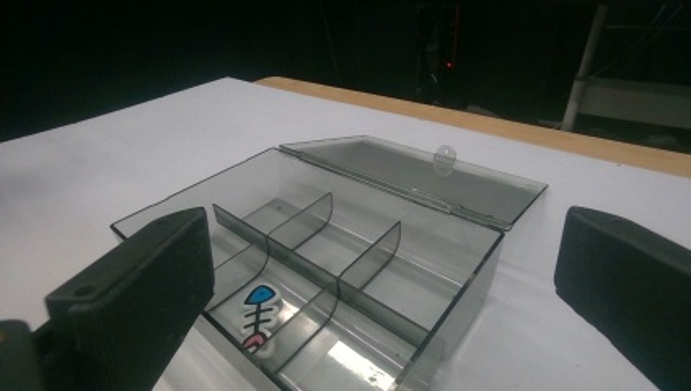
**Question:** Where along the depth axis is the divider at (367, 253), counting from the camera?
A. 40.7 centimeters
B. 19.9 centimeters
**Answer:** B. 19.9 centimeters

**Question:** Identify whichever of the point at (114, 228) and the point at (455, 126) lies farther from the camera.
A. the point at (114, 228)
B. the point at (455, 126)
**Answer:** B. the point at (455, 126)

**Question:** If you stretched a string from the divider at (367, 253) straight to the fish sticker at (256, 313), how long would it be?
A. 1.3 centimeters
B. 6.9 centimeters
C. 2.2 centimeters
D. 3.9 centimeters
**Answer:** B. 6.9 centimeters

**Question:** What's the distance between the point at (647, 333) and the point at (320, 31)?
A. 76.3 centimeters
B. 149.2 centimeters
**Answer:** B. 149.2 centimeters

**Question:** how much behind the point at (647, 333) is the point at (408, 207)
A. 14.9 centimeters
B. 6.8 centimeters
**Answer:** A. 14.9 centimeters

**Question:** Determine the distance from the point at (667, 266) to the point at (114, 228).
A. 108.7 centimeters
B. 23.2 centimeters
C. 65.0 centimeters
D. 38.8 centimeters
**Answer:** B. 23.2 centimeters

